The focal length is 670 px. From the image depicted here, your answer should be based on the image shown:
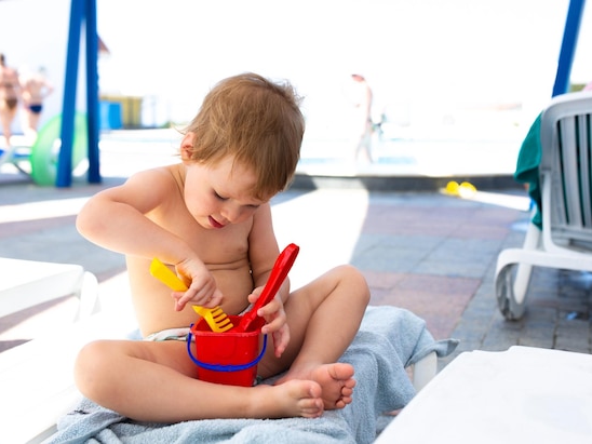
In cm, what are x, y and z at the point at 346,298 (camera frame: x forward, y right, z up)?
(154, 12, -18)

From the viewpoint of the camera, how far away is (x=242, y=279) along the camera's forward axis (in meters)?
1.62

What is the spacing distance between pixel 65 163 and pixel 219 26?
2526cm

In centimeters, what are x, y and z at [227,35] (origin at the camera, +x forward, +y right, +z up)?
(3139, -323, 879)

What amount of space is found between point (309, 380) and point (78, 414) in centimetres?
44

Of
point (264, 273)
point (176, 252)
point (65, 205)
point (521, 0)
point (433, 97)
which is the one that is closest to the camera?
point (176, 252)

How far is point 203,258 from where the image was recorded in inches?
61.5

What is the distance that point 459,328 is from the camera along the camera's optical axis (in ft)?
8.53

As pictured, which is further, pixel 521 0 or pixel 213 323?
pixel 521 0

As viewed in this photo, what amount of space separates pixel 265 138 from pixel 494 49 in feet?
93.0

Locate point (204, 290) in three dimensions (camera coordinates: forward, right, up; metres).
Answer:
(1.27, -0.17, -0.13)

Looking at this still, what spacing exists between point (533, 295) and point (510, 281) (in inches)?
21.5

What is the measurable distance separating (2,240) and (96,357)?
11.9ft

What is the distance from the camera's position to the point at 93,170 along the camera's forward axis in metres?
8.13

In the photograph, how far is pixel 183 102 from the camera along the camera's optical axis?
2452 centimetres

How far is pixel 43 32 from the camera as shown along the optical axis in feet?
54.5

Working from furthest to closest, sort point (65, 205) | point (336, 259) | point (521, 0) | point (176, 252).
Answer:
point (521, 0) > point (65, 205) > point (336, 259) > point (176, 252)

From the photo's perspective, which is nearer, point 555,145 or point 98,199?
point 98,199

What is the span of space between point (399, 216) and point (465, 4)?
2638cm

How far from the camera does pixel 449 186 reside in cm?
758

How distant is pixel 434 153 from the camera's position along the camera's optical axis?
13407mm

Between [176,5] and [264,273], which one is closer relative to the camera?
[264,273]

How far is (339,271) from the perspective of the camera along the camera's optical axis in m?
1.59
